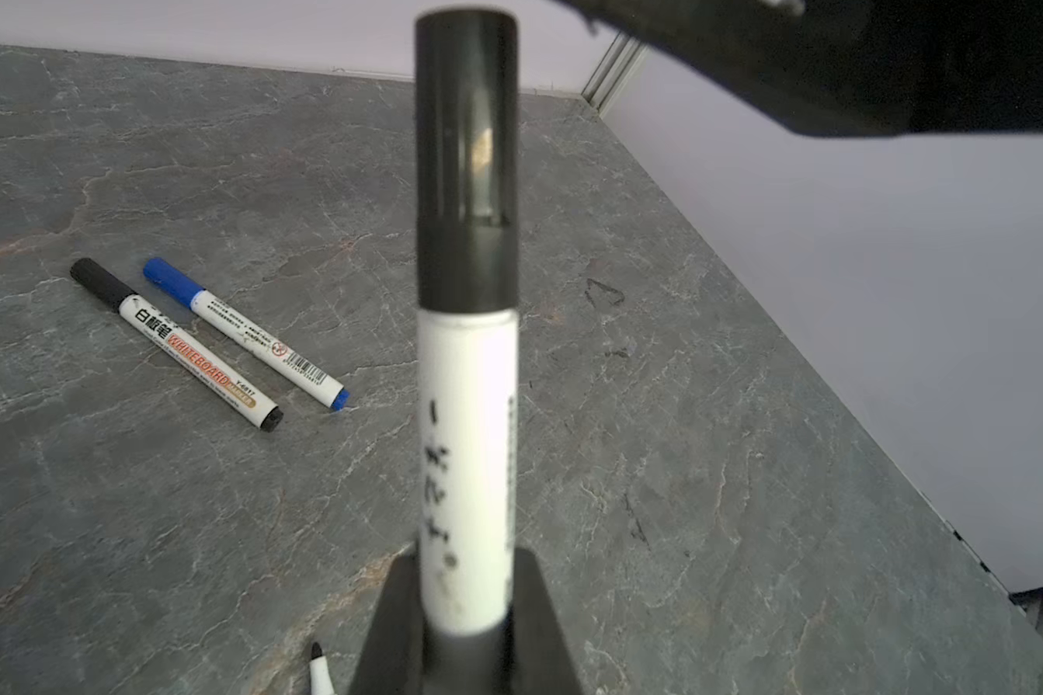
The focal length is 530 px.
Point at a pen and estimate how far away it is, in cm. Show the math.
Position in the image: (236, 390)
Endpoints: (75, 260), (277, 424)
Size in the image = sqrt((277 - 75)**2 + (424 - 260)**2) = 260 px
Real size ~ 14.0 cm
Depth = focal length * real size / size in the image = 530 * 14.0 / 260 = 28.5 cm
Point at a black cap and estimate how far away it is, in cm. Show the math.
Position in the image: (464, 38)
Endpoints: (417, 160), (516, 160)
Size in the image = 516 - 417 = 99 px
Real size ~ 1.2 cm
Depth = focal length * real size / size in the image = 530 * 1.2 / 99 = 6.4 cm
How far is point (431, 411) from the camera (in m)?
0.068
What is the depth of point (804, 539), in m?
0.404
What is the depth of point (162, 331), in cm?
28.2
